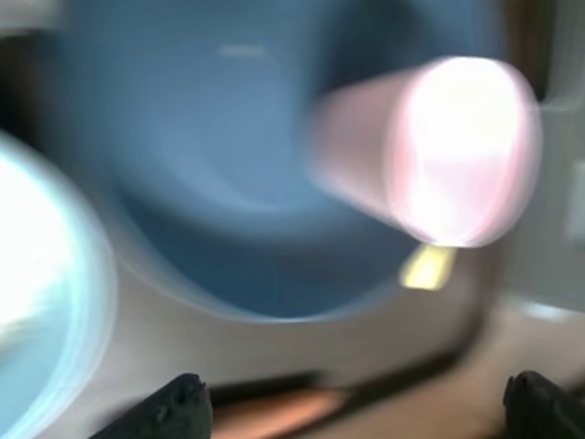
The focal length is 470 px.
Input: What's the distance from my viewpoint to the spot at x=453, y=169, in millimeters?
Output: Depth: 175 millimeters.
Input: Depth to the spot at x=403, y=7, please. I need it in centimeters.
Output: 24.2 centimeters from the camera.
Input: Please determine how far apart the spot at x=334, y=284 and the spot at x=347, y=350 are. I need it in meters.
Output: Straight line: 0.080 meters.
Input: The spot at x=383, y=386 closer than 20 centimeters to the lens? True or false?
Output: False.
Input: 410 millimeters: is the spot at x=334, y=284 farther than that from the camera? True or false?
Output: False.
